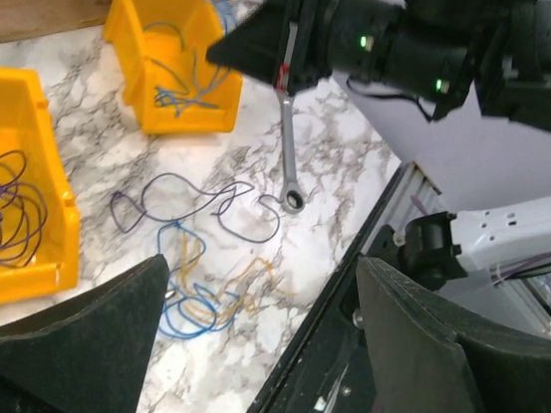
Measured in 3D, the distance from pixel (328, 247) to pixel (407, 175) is 29.8 centimeters.
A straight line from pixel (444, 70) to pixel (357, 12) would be 7.2 centimeters long.
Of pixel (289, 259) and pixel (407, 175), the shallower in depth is pixel (289, 259).
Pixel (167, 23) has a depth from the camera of 52.4 centimeters.
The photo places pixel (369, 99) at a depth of 76.3 centimeters.
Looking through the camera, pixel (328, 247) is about 55.9 centimeters away.
